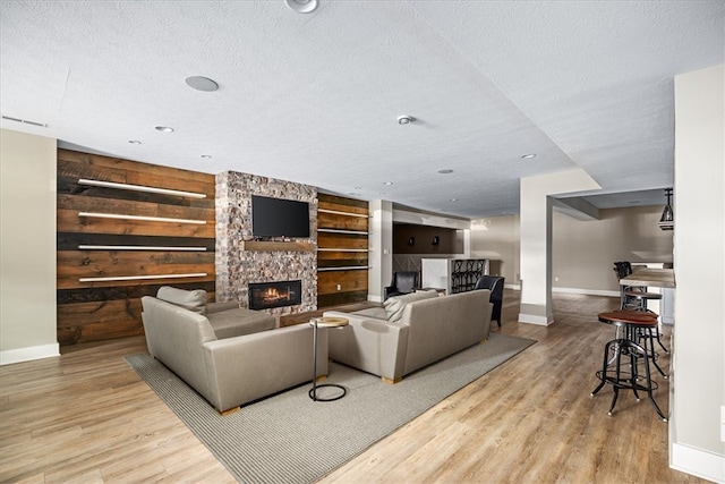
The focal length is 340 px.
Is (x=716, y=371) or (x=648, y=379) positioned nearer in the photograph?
(x=716, y=371)

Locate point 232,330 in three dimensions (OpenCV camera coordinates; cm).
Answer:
(-142, 97, 377)

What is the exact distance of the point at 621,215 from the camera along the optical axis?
9.77 meters

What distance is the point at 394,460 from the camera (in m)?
2.10

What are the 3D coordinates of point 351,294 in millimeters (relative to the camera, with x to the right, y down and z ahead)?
(-260, 1261, 8312)

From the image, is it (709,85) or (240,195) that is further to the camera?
(240,195)

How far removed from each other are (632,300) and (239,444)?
236 inches

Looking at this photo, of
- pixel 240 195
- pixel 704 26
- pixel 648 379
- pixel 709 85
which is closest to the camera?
pixel 704 26

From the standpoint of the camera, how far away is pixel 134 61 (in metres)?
2.38

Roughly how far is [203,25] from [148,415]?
2.78 meters

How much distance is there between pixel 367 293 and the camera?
28.7ft

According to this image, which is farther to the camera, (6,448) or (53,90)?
(53,90)

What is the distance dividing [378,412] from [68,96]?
12.2 feet

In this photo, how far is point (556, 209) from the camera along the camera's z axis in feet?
25.8

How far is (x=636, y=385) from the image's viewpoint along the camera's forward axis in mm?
2811

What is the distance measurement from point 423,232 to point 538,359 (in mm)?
9318

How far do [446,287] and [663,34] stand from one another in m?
6.37

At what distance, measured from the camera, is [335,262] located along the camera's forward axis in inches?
312

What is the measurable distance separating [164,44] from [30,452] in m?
2.73

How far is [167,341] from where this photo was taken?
337cm

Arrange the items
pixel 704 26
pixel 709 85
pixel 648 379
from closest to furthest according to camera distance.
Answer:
pixel 704 26 → pixel 709 85 → pixel 648 379

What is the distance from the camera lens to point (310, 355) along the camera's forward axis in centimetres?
317

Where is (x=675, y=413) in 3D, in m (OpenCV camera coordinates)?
(1.95, 1.06, 2.13)
